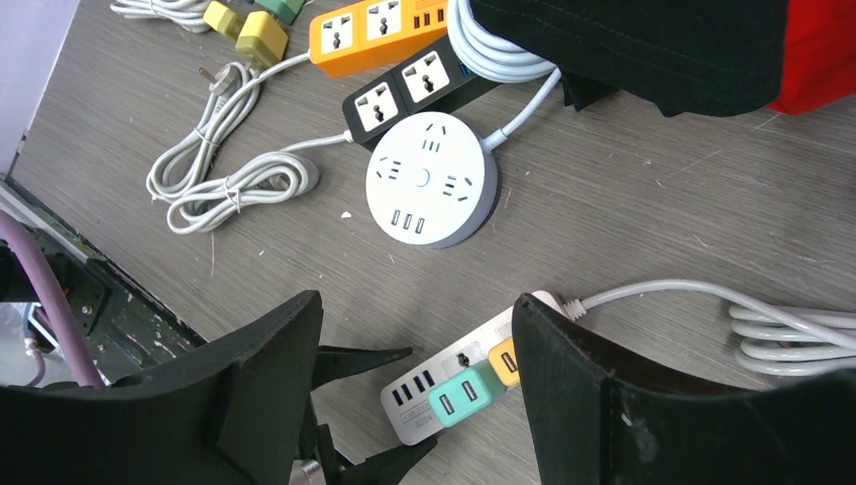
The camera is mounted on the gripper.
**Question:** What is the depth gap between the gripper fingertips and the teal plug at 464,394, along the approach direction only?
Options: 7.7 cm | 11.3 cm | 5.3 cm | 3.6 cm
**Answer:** 3.6 cm

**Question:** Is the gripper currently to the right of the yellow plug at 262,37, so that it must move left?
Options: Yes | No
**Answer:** Yes

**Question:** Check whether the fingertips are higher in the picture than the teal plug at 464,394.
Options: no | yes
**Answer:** yes

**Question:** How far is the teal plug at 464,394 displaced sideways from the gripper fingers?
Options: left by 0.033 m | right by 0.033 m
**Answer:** right by 0.033 m

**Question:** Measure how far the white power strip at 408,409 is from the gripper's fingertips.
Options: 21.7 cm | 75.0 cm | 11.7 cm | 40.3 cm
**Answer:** 21.7 cm

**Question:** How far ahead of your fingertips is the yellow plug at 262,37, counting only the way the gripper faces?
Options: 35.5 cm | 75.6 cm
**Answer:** 35.5 cm

